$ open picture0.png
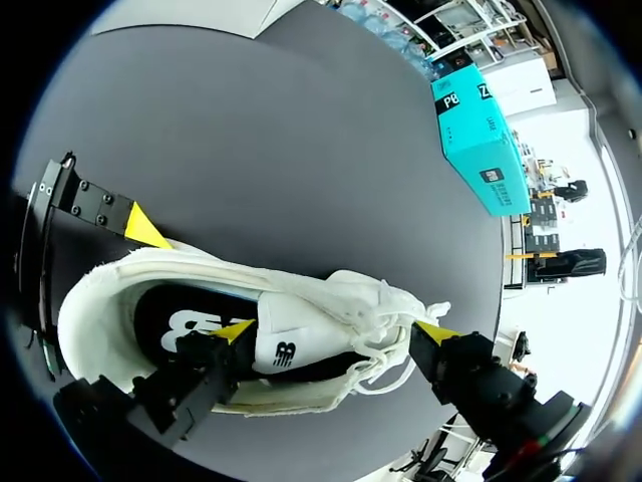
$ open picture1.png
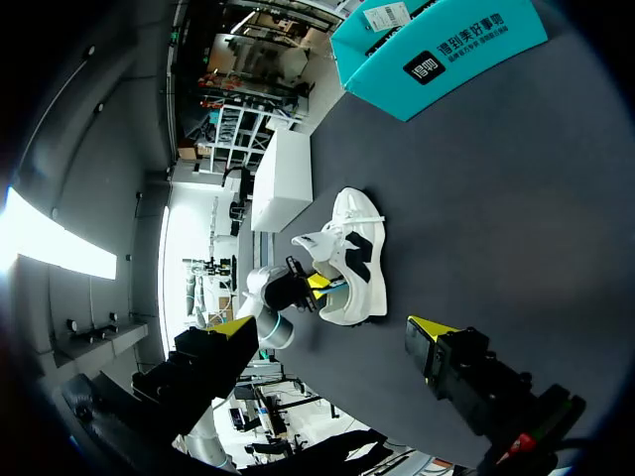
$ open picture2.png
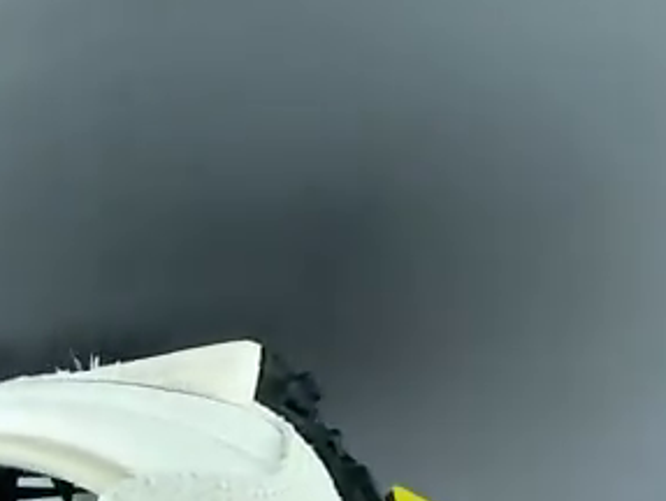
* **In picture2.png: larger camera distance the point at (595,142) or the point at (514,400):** point at (595,142)
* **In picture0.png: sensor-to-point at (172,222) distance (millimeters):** 127
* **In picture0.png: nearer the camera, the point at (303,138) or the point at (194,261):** point at (194,261)
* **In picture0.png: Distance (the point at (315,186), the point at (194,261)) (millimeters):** 142
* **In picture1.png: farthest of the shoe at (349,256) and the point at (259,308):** point at (259,308)
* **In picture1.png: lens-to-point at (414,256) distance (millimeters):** 344
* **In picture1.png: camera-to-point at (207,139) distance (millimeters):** 3133
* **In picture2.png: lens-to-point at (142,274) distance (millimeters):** 233
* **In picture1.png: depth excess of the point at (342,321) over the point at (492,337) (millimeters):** 153
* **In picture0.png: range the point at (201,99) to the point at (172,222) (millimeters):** 122
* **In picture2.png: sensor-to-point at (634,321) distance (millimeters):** 253
